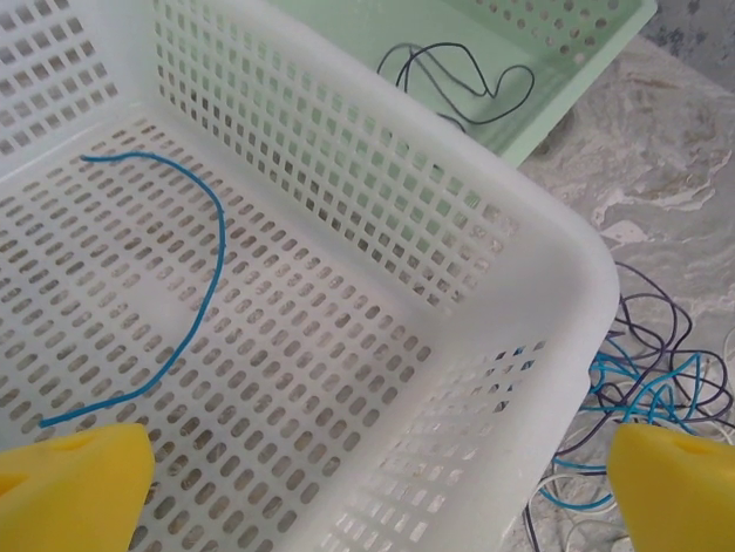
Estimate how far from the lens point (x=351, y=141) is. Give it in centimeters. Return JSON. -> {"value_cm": 23.3}
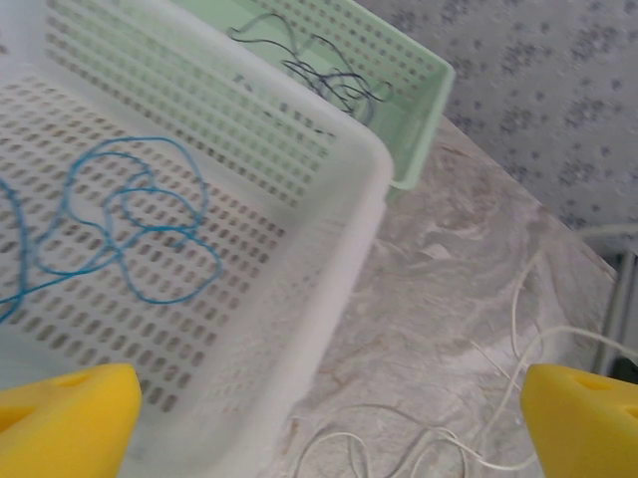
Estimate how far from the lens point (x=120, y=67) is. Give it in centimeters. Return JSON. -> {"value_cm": 31.5}
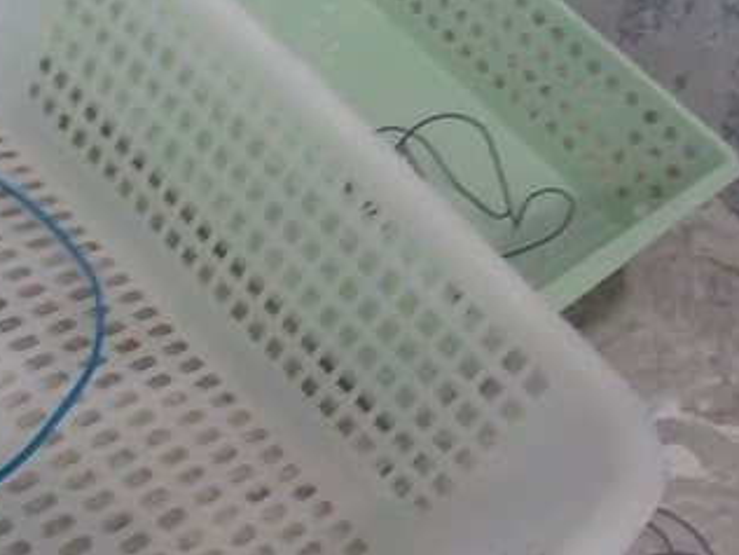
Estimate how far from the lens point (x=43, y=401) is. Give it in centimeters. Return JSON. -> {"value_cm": 32.3}
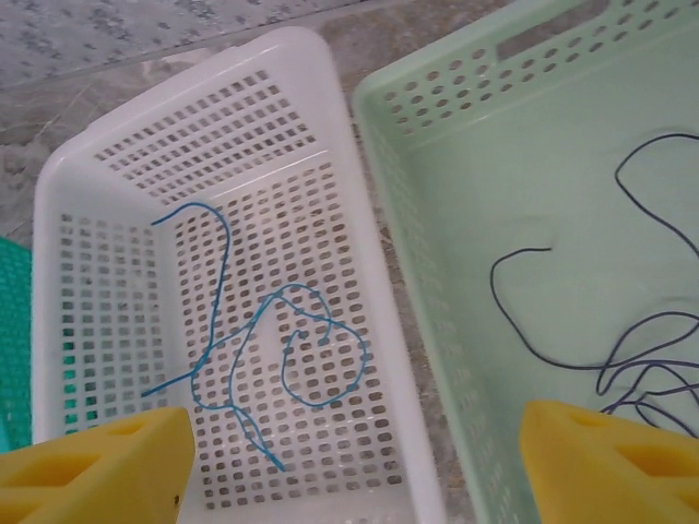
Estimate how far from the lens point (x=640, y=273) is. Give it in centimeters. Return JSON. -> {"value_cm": 26.3}
